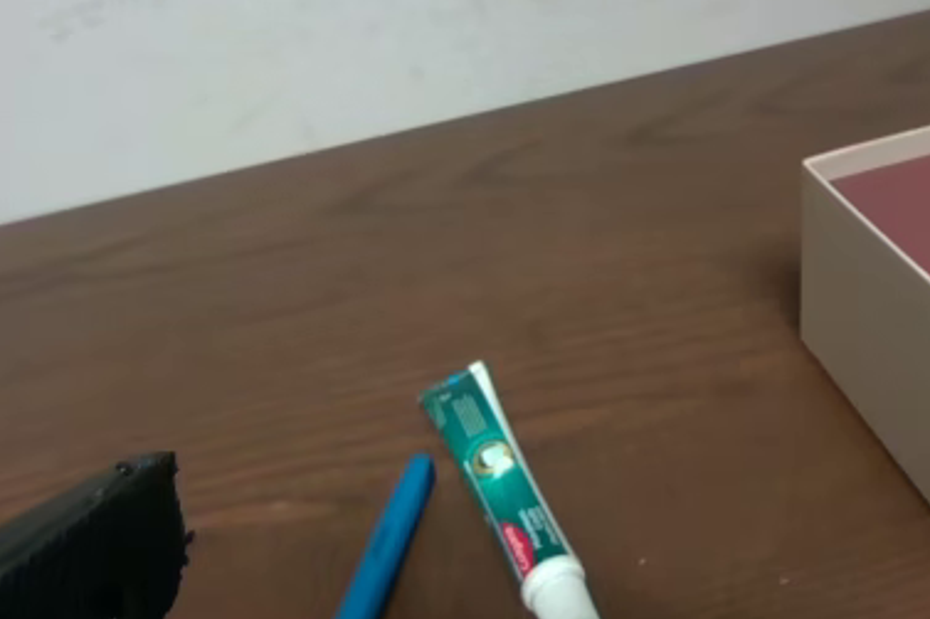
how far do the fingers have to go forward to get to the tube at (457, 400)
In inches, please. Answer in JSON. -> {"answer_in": 7.7}
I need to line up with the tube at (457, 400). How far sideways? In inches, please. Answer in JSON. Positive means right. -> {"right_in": -1.5}
